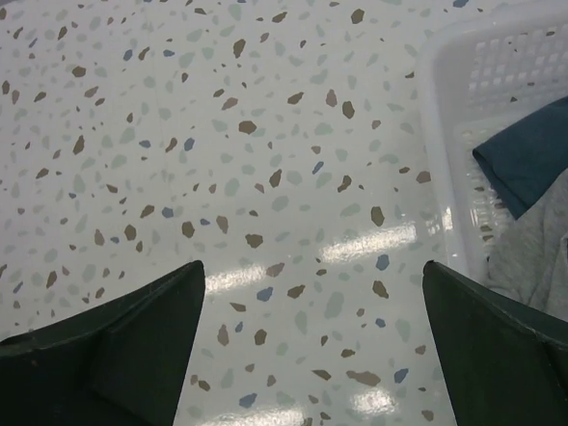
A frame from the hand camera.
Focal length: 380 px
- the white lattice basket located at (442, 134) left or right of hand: right
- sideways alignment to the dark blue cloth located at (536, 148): 0.197 m right
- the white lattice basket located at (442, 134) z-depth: 0.271 m
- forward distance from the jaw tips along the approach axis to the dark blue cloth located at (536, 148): 0.185 m
